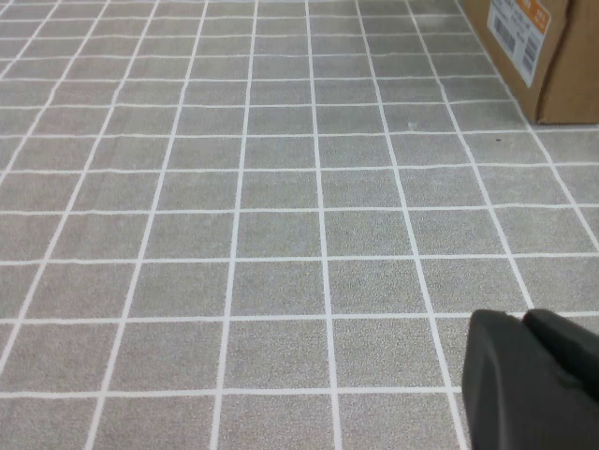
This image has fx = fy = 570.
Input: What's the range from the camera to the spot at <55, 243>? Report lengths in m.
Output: 0.313 metres
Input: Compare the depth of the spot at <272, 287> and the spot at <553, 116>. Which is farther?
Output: the spot at <553, 116>
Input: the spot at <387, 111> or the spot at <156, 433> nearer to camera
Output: the spot at <156, 433>
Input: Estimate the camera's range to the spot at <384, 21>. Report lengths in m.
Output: 0.527 metres
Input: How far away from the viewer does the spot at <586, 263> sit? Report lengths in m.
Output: 0.297 metres
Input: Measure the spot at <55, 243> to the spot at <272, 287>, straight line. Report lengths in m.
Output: 0.124 metres
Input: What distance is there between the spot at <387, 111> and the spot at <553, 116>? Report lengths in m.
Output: 0.110 metres
